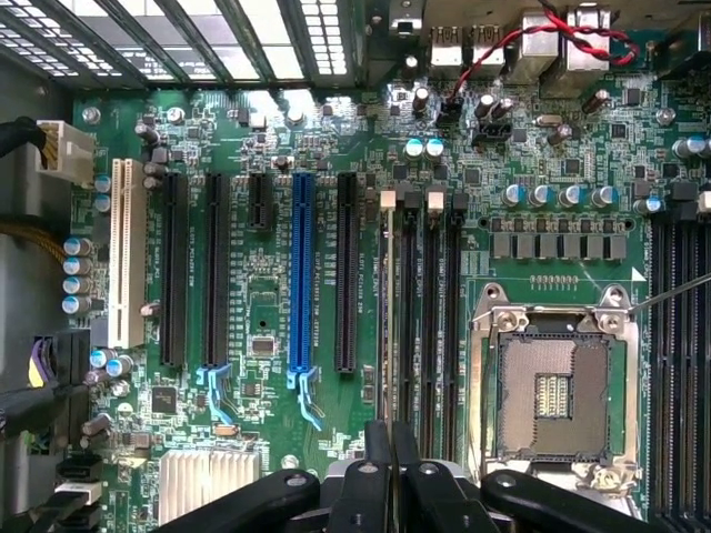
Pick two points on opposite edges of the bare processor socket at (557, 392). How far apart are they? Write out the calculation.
Real size: about 7.6 cm
Edge pixels: (471, 392), (637, 393)
Size in pixels = sqrt((637 - 471)^2 + (393 - 392)^2) = 166 px
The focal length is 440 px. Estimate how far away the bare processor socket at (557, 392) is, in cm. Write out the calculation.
Depth = focal length * real size / size in pixels = 440 * 7.6 / 166 = 20.1 cm
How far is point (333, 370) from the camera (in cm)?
20.6
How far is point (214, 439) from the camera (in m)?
0.21
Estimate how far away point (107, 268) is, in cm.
21.1
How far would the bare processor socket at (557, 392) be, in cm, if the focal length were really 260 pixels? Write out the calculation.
Depth = focal length * real size / size in pixels = 260 * 7.6 / 166 = 11.9 cm
